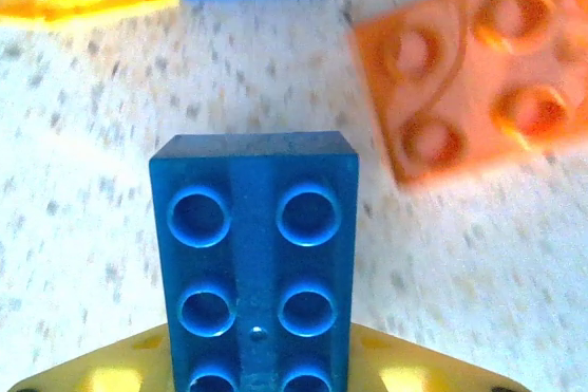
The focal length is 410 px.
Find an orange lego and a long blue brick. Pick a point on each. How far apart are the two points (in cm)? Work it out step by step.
Orange lego: pixel (478, 71), depth ≈ 6.8 cm
Long blue brick: pixel (255, 208), depth ≈ 6.5 cm
Offset across the image ≈ 4.4 cm
Depth offset = 6.8 - 6.5 = 0.3 cm
Total distance = sqrt(offset across the image^2 + depth offset^2) = sqrt(4.4^2 + 0.3^2) = 4.4 cm
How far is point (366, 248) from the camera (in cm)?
10.2
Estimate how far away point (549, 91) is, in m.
0.068
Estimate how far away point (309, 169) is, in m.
0.063
